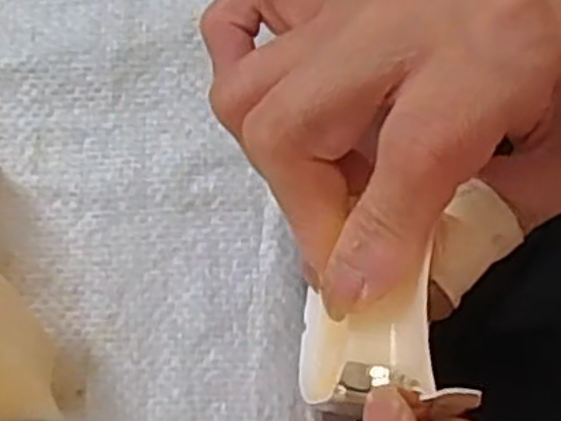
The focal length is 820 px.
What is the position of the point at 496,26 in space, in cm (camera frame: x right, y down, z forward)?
(4.2, -3.6, 16.2)

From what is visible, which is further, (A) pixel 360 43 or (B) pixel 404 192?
(A) pixel 360 43

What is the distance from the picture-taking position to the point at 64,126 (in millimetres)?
273

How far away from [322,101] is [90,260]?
117mm

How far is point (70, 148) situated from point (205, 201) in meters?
0.049

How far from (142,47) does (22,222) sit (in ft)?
0.231

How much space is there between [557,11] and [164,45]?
0.144 m

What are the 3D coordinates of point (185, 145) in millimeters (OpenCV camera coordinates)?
(-31, -21, 271)

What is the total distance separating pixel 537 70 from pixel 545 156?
3.2cm

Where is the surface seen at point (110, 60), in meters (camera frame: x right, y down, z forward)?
(-0.057, -0.050, 0.275)

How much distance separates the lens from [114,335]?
259 mm

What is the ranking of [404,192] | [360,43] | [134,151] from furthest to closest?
1. [134,151]
2. [360,43]
3. [404,192]

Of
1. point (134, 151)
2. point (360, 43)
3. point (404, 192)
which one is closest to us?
point (404, 192)

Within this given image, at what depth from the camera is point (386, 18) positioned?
18.1 cm

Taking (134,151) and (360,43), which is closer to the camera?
(360,43)

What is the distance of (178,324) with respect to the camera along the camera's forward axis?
260 millimetres

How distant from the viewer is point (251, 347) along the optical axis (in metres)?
0.257

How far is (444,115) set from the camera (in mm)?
155

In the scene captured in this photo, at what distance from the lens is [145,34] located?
0.277 metres

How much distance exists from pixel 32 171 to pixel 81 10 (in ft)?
0.191

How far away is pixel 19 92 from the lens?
0.902 feet

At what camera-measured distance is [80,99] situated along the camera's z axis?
27.4 centimetres
